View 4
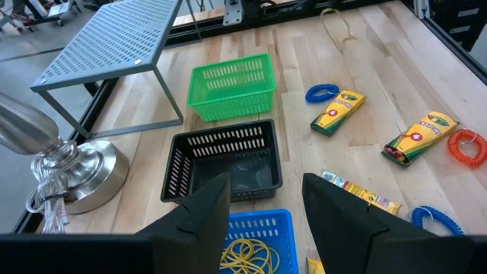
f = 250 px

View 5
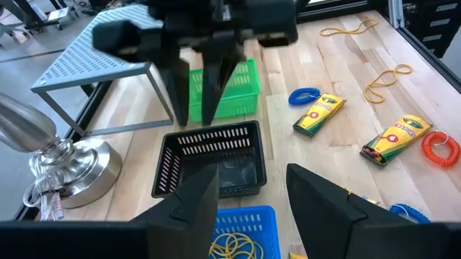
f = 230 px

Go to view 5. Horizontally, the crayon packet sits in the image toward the right.
